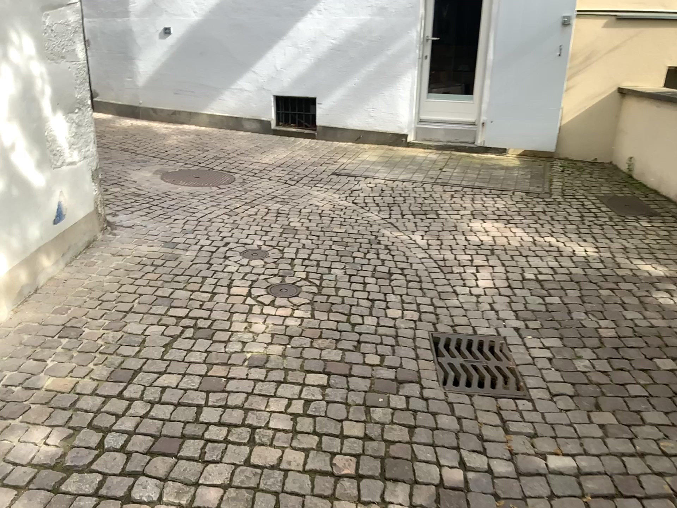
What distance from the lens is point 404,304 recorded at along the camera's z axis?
3281mm

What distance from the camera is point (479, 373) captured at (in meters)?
2.65

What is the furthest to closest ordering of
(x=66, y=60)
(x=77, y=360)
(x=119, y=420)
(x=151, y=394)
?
(x=66, y=60) > (x=77, y=360) > (x=151, y=394) > (x=119, y=420)

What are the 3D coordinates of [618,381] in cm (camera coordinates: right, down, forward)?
(131, 58, 259)

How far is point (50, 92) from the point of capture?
318 cm

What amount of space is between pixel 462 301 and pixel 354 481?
5.43ft

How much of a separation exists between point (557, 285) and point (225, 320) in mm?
2077

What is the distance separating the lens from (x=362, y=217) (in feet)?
15.6

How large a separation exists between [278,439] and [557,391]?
1280 mm

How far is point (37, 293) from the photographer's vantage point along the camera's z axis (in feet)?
10.1

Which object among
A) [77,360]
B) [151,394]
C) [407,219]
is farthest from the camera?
[407,219]

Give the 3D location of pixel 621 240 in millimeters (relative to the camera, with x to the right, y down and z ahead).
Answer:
(2189, -102, 4273)

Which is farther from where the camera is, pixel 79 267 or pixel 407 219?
pixel 407 219

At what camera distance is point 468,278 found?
144 inches

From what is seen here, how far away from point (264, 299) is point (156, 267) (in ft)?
2.69

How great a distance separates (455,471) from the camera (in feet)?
6.61

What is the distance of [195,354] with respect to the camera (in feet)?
8.66

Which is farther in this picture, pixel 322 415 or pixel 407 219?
pixel 407 219

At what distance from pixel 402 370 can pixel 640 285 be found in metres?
1.88

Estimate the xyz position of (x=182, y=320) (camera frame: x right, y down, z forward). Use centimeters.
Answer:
(-79, 34, 294)

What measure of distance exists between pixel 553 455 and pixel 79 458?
1.72 m

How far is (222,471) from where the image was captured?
195cm
